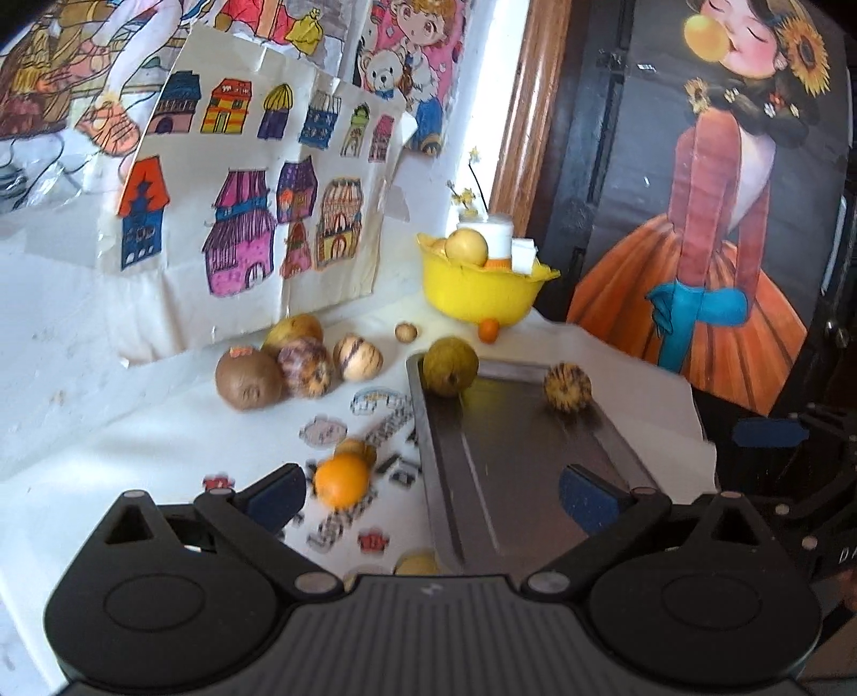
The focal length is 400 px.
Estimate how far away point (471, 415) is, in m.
0.368
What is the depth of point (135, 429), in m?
0.242
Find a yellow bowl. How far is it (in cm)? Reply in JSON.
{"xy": [482, 292], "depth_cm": 51.7}
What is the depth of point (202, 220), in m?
0.263
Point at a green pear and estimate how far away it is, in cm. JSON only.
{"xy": [449, 365], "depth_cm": 36.0}
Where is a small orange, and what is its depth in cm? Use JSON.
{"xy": [341, 481], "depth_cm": 23.0}
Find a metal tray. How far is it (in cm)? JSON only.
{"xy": [509, 471], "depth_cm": 30.6}
